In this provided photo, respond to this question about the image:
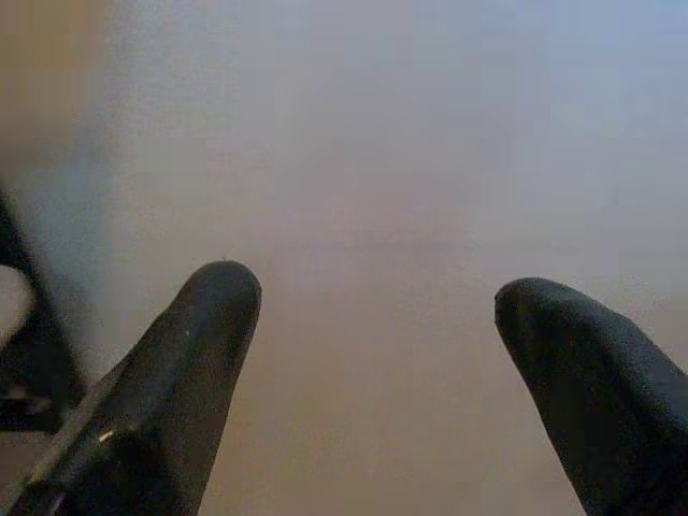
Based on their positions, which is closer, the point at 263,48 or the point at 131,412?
the point at 131,412

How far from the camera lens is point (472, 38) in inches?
9.51

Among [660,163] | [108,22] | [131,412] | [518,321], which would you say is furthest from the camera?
[660,163]

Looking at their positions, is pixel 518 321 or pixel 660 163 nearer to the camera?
pixel 518 321

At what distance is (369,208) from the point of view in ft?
0.990

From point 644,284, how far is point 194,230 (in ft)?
1.124

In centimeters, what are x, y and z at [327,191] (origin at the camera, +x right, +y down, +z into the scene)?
(-1.4, -4.4, 29.5)

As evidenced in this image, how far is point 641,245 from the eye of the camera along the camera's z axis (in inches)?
12.60

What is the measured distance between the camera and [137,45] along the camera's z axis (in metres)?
0.244

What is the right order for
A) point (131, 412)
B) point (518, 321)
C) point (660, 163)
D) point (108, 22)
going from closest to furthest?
point (131, 412) < point (518, 321) < point (108, 22) < point (660, 163)

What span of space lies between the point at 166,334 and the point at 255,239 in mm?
250

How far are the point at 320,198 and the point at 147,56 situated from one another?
0.428 ft

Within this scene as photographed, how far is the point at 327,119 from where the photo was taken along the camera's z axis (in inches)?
10.52

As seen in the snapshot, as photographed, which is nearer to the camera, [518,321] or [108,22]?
[518,321]

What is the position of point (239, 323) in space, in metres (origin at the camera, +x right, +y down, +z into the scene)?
(-0.022, 0.013, 0.089)

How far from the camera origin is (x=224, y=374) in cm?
8.1

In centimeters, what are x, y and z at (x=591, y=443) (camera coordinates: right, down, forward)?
(4.0, 3.1, 7.2)

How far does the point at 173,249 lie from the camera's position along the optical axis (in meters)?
0.320

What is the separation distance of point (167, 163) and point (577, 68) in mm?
256

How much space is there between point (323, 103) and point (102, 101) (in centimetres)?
13.1

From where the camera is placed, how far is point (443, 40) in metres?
0.242

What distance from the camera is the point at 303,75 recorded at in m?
0.253

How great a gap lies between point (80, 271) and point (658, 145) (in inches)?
15.77
